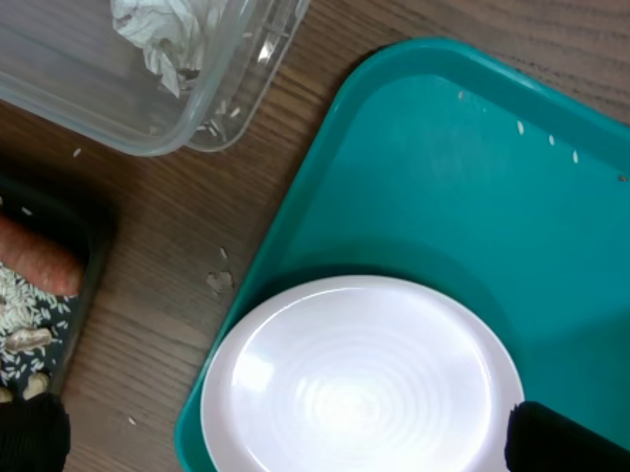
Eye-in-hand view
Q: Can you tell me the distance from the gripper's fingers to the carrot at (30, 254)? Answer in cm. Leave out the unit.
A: 21.3
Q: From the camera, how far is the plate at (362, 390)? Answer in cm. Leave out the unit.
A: 28.6
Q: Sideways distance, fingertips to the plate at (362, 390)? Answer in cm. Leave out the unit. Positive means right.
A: 4.5
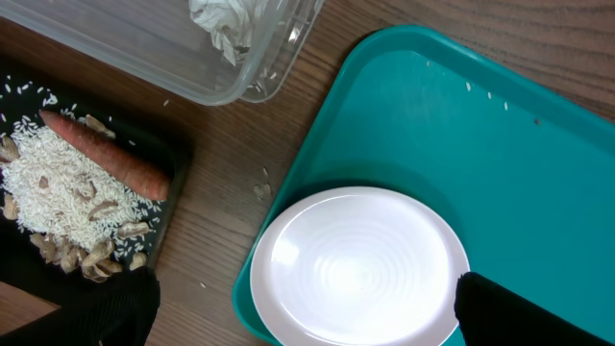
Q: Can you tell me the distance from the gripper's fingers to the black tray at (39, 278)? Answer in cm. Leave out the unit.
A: 34.6
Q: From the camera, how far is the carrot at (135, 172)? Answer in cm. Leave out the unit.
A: 25.0
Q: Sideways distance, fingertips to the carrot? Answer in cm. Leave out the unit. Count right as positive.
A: -13.9
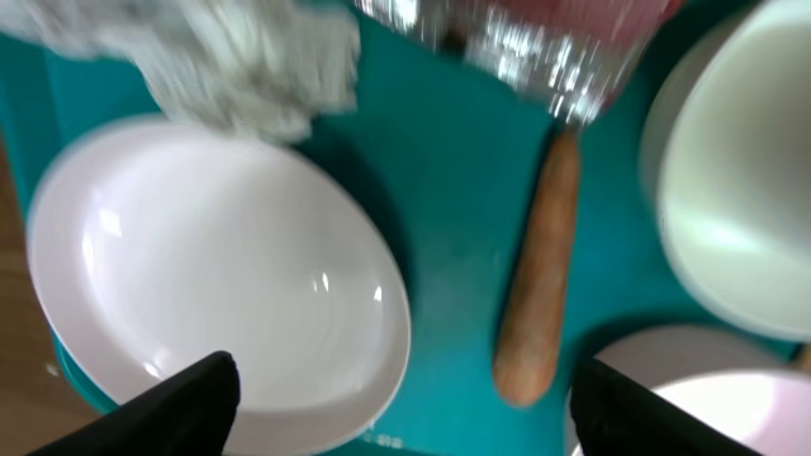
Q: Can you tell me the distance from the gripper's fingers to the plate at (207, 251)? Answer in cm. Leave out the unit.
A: 15.2
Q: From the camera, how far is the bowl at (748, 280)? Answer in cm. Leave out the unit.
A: 13.7
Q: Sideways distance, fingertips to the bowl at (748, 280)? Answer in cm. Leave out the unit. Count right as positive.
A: 11.6
